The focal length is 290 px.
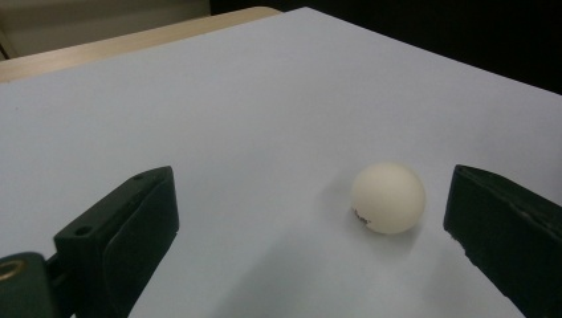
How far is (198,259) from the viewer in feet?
0.490

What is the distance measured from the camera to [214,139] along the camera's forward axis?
21.8cm

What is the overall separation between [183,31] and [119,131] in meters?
0.256

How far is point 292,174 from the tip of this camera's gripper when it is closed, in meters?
0.085

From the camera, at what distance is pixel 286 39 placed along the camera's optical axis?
1.205ft

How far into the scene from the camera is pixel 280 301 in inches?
5.42

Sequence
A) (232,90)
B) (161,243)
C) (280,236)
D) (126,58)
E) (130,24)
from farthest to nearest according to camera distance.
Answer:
(130,24)
(126,58)
(232,90)
(280,236)
(161,243)

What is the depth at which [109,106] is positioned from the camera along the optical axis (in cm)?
23.6

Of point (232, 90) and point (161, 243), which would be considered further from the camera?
point (232, 90)

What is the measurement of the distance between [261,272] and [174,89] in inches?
7.47

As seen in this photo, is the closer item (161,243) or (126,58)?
(161,243)

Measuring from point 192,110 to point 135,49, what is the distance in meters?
0.181

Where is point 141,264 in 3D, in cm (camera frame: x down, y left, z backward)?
(2.4, 3.2, -6.5)

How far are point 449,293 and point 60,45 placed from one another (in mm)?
1510

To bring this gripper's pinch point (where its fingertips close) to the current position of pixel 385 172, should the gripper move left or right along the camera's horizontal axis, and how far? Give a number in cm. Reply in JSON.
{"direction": "right", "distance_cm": 4.5}

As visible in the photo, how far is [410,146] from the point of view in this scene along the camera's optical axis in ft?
0.755

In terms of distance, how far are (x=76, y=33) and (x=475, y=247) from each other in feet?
4.993

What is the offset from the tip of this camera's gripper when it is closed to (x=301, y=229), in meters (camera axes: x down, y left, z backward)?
(0.034, -0.002, -0.054)

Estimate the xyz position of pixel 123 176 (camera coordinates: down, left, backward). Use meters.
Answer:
(0.011, 0.101, -0.185)

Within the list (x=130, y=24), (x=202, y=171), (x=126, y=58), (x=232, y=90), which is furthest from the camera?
(x=130, y=24)

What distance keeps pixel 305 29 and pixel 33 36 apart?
4.047ft

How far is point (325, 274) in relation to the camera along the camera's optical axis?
14.9 centimetres

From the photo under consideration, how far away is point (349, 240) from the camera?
16.5 cm

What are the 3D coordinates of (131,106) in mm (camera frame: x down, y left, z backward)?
(-44, 125, -239)

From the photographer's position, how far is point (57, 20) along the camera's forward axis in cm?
111.7

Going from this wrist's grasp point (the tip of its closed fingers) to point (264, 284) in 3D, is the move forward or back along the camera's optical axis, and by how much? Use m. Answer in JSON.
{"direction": "forward", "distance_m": 0.029}

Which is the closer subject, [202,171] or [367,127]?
[202,171]
